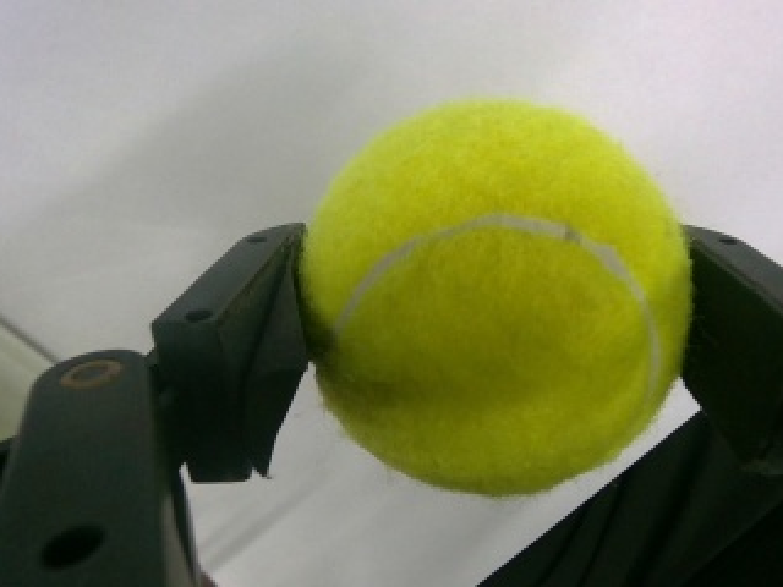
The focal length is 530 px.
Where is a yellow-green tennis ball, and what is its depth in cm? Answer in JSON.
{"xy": [495, 260], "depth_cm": 7.6}
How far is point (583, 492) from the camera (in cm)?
22.1
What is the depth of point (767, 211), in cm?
20.4
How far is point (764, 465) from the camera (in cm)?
8.1
